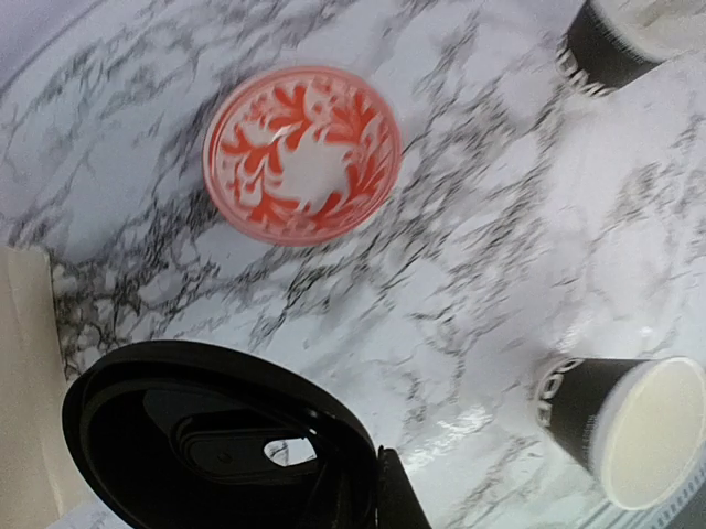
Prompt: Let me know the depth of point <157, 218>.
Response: 25.1 cm

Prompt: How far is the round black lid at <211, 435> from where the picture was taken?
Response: 9.2 cm

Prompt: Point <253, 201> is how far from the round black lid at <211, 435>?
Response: 16.4 cm

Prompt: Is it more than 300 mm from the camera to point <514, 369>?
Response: nope

